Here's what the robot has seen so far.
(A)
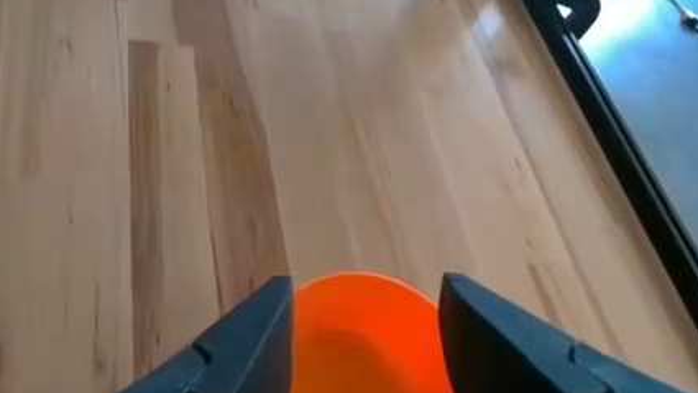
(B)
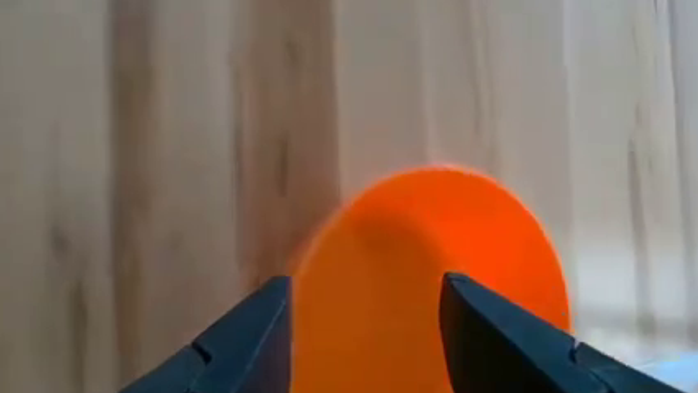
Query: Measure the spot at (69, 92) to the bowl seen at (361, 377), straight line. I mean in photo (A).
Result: 24.5 centimeters.
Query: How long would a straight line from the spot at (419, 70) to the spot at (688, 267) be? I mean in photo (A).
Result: 26.9 centimeters.
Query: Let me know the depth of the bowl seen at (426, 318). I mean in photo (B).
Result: 23.6 centimeters.
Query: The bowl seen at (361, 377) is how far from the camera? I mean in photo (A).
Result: 28.9 centimeters.
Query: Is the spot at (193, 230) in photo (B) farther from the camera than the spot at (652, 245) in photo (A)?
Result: No.
